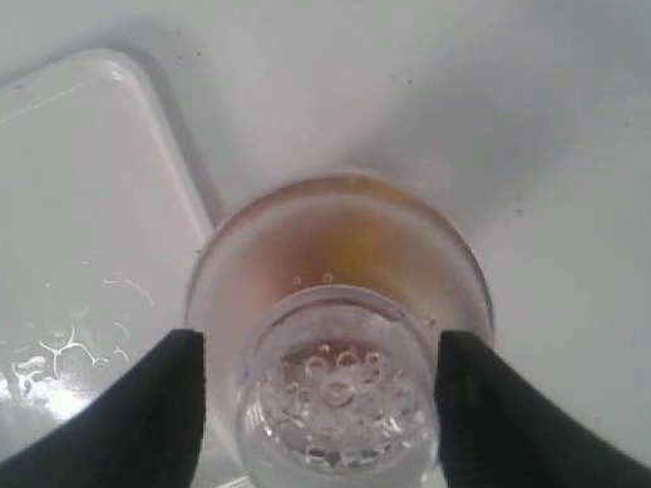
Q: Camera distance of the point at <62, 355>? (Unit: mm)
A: Around 334mm
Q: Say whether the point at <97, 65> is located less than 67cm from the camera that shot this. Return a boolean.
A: True
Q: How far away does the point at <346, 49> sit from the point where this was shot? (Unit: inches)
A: Around 13.0in
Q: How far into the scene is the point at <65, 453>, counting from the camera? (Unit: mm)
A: Around 75mm
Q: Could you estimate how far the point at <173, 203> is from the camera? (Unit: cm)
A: Around 33.2cm
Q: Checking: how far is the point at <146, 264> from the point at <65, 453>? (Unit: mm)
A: Around 266mm
